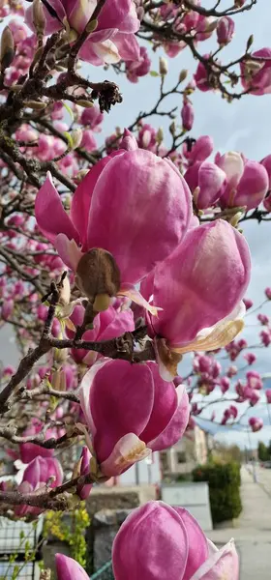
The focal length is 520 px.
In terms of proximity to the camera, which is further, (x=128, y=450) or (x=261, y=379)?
(x=261, y=379)

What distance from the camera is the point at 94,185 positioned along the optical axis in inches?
19.6

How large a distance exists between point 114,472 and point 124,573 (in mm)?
93

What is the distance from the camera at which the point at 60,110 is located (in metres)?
3.03

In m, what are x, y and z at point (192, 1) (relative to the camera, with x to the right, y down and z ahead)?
(0.19, -0.98, 1.77)

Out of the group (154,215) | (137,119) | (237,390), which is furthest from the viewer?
(237,390)

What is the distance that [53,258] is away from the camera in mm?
2842

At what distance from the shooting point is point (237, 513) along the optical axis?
10922 mm

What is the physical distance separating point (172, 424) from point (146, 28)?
6.57 ft

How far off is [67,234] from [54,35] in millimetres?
464

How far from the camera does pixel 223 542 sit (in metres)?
7.11

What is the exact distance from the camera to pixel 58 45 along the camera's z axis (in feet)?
2.93

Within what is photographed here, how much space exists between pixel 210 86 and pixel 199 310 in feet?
6.21

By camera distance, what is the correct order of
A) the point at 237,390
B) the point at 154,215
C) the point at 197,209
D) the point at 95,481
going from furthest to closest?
the point at 237,390, the point at 197,209, the point at 95,481, the point at 154,215

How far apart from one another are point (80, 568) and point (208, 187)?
28.5 inches

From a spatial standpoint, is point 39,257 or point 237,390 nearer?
point 39,257

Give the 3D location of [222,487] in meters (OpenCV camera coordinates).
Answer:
(1.84, 4.21, 11.14)

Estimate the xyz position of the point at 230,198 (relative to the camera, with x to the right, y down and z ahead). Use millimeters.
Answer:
(198, -190, 1085)

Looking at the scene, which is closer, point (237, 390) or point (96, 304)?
point (96, 304)

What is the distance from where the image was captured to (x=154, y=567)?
0.47 m

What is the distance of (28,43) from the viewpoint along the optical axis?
2336 mm

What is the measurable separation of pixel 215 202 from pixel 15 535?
6641 mm

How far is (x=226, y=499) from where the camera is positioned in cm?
1092
